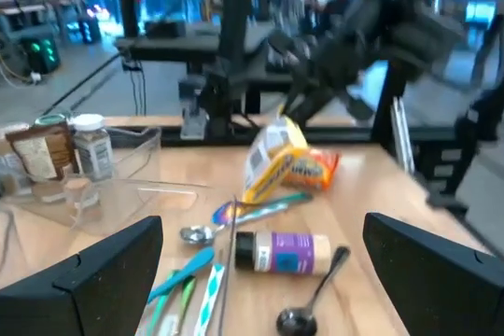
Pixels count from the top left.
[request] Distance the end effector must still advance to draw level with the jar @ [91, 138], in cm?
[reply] 37.5 centimeters.
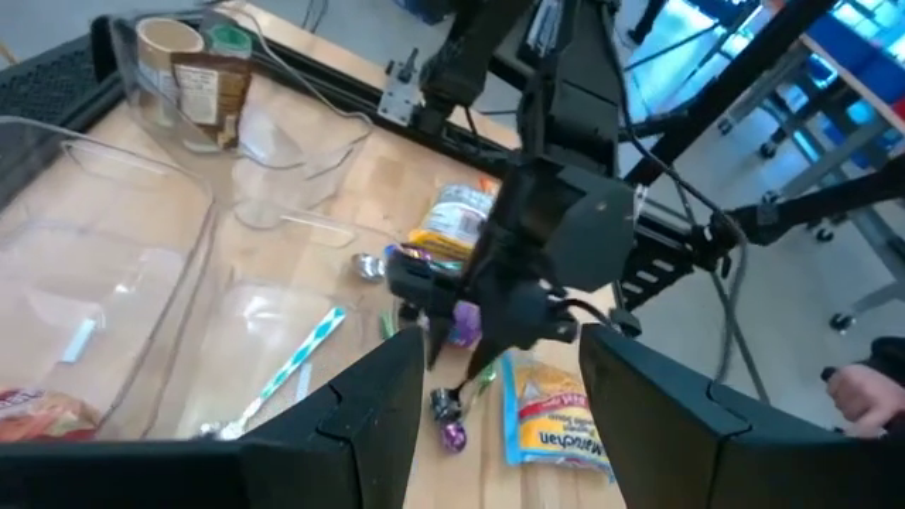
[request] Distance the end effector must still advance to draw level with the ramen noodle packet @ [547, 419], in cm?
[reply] 29.7 centimeters.
